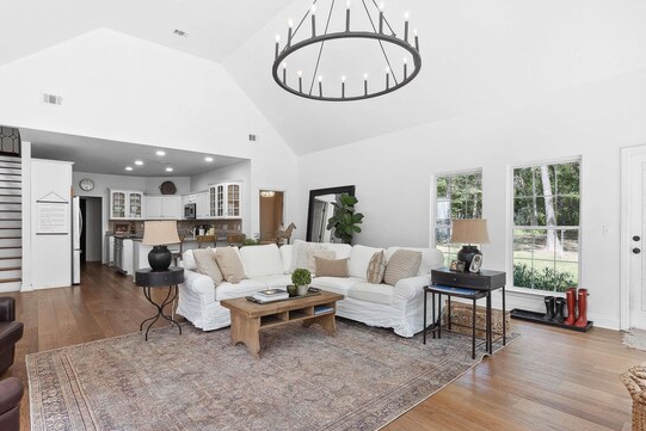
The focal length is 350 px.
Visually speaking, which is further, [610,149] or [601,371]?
[610,149]

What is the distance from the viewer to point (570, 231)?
4.54 m

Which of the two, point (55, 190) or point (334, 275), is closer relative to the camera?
point (334, 275)

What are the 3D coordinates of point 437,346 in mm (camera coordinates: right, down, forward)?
(1126, 1308, 3452)

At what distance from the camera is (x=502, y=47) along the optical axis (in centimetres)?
418

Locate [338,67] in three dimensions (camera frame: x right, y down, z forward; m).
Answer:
(0.22, -2.22, 5.33)

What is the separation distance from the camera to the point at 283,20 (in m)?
4.97

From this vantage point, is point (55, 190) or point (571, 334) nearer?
point (571, 334)

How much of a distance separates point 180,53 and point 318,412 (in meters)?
5.94

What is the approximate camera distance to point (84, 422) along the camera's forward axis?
2.00 m

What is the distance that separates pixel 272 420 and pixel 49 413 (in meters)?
1.44

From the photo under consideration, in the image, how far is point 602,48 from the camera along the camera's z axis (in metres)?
3.84

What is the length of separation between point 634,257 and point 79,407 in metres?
5.48

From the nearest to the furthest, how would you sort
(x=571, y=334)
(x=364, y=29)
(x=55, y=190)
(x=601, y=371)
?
(x=601, y=371) → (x=571, y=334) → (x=364, y=29) → (x=55, y=190)

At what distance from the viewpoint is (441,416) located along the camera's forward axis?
2226 millimetres

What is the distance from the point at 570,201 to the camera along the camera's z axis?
4538mm

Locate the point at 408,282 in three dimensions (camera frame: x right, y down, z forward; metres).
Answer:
(0.92, 0.73, 3.78)

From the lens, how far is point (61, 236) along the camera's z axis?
6.13 meters

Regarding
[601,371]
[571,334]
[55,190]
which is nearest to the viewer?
[601,371]

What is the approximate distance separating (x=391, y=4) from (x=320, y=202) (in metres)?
3.97

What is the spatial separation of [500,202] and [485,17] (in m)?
2.31

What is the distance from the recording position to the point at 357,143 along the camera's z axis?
22.2ft

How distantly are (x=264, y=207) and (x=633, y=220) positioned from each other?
19.6 ft
